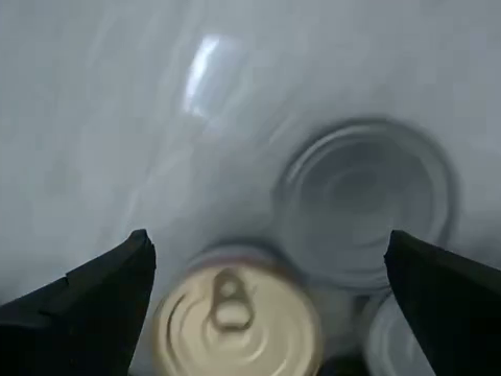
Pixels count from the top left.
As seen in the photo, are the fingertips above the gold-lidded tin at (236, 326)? Yes.
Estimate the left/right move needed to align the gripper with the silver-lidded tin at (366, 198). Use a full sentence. The left/right displacement of the silver-lidded tin at (366, 198) relative to the tool tip is 5.0 cm to the right.
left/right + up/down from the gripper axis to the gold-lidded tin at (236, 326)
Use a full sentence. To line the gripper up with the gold-lidded tin at (236, 326) in its own frame, it should move 1.2 cm to the left and 6.4 cm down.
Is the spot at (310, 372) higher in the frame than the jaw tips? No.
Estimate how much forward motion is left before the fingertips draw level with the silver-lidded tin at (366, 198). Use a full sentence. The silver-lidded tin at (366, 198) lies ahead of the gripper tips, along the gripper axis, by 5.3 cm.
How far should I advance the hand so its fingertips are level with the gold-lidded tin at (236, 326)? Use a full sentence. The approach-axis offset between the TCP and the gold-lidded tin at (236, 326) is 3.7 cm.
